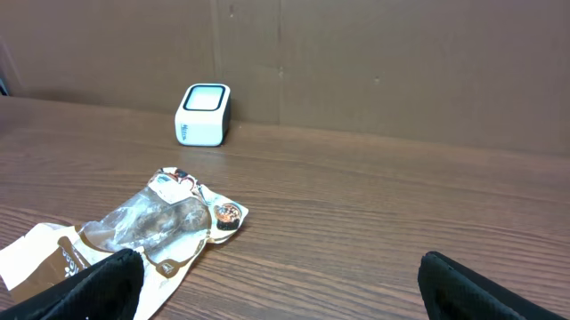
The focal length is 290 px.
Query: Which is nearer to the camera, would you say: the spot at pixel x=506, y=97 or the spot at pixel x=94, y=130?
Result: The spot at pixel x=506, y=97.
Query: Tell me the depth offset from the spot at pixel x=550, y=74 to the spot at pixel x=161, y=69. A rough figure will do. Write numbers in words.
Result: Nineteen centimetres.
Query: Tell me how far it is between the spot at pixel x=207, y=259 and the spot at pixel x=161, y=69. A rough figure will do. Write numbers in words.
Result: Fifty-one centimetres.
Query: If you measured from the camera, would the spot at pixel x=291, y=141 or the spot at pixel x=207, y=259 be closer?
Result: The spot at pixel x=207, y=259.
